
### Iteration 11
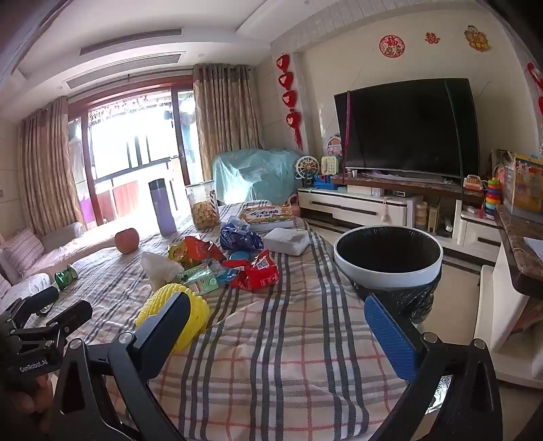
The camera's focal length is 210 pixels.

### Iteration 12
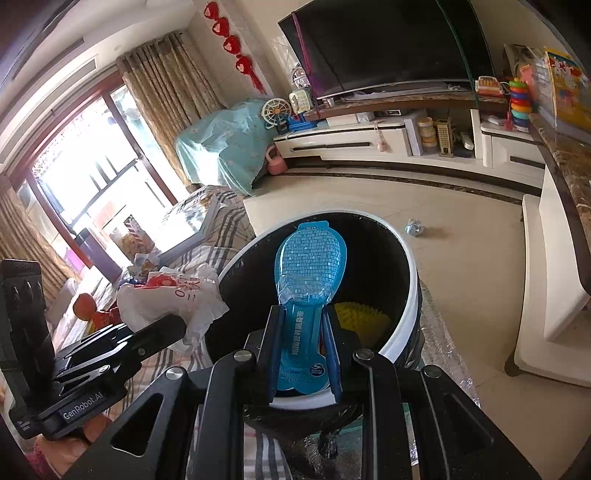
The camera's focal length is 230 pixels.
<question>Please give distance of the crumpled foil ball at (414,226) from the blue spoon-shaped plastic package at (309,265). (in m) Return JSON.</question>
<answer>{"estimate_m": 0.85}</answer>
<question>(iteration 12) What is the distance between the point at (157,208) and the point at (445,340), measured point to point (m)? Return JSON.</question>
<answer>{"estimate_m": 4.19}</answer>
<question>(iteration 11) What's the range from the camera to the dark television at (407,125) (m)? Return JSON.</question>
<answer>{"estimate_m": 1.14}</answer>
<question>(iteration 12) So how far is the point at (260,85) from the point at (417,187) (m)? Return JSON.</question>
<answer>{"estimate_m": 1.69}</answer>
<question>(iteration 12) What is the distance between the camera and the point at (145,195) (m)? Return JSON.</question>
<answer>{"estimate_m": 3.19}</answer>
